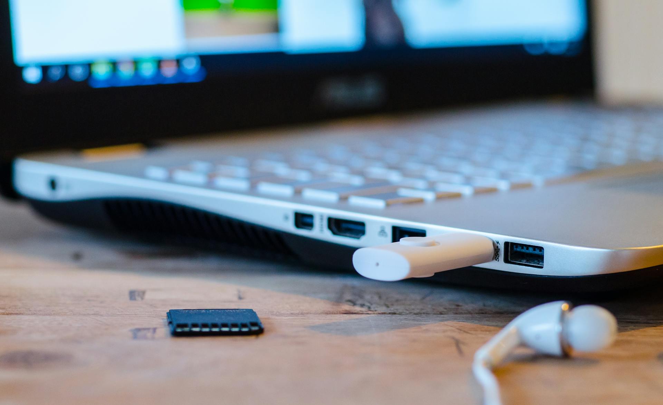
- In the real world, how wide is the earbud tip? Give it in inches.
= 0.5
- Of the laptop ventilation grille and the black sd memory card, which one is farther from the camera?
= laptop ventilation grille
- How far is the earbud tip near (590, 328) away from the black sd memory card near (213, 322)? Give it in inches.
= 3.8
